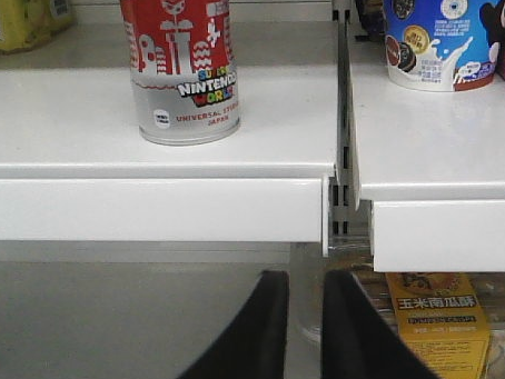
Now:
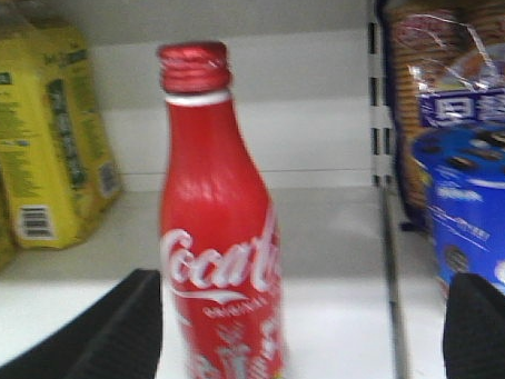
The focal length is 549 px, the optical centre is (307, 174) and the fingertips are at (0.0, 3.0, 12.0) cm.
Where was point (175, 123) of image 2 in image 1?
out of view
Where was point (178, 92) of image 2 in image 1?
out of view
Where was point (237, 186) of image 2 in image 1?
out of view
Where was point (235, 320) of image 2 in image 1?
out of view
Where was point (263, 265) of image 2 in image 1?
out of view
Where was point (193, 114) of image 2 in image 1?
out of view
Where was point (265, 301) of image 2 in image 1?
out of view
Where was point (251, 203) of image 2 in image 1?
out of view
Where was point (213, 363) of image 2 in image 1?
[156, 42]
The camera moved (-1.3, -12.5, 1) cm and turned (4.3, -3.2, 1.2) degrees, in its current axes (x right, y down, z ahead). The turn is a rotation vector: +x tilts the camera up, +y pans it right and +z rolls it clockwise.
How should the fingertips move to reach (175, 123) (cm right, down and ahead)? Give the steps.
Match in image 1: out of view, so can't triangulate
Estimated depth: about 22.2 cm
Right of the camera = (x - centre x) * depth / focal length = (175 - 307) * 22.2 / 549 = -5.3 cm
Down from the camera = (y - centre y) * depth / focal length = (123 - 174) * 22.2 / 549 = -2.1 cm
Offset = (right, down, depth) - fingertips = (-5.3, -2.1, 22.2) - (0.0, 3.0, 12.0) = (-5.3, -5.1, 10.2) cm
Would closing now pinch that exact spot? no
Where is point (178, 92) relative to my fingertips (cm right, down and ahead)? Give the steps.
Match in image 1: out of view, so can't triangulate
Estimated depth: about 21.5 cm
Right of the camera = (x - centre x) * depth / focal length = (178 - 307) * 21.5 / 549 = -5.1 cm
Down from the camera = (y - centre y) * depth / focal length = (92 - 174) * 21.5 / 549 = -3.2 cm
Offset = (right, down, depth) - fingertips = (-5.1, -3.2, 21.5) - (0.0, 3.0, 12.0) = (-5.1, -6.2, 9.5) cm
Would closing now pinch that exact spot? no
